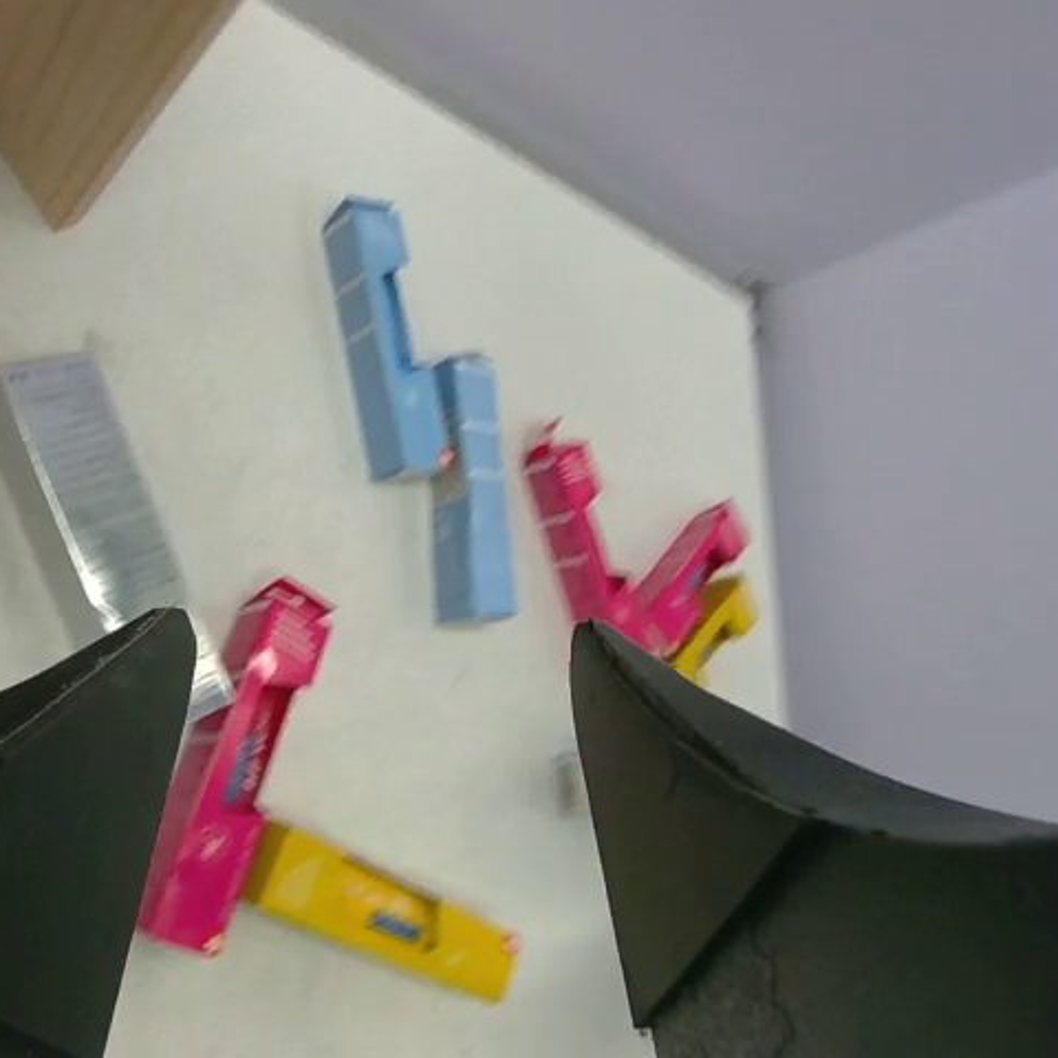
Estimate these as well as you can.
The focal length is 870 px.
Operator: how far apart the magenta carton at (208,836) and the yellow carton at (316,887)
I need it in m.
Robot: 0.064 m
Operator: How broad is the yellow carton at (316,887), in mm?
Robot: 41 mm
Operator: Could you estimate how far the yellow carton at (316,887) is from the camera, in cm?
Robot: 40.5 cm
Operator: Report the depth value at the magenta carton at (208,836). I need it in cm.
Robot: 37.2 cm
